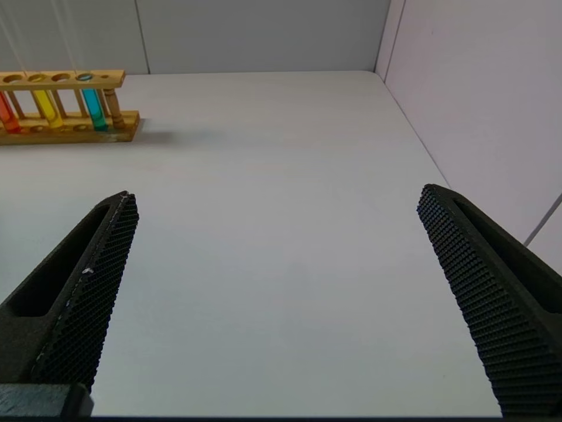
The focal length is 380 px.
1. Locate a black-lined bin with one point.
This photo doesn't show any black-lined bin.
2. Of the racked cyan-blue tube and the spot at (x=83, y=279), which is a longer way from the camera? Tell me briefly.
The more distant is the racked cyan-blue tube.
3. Q: distance between the spot at (x=84, y=166) and the spot at (x=437, y=68)? Tell me briefly.
~480 mm
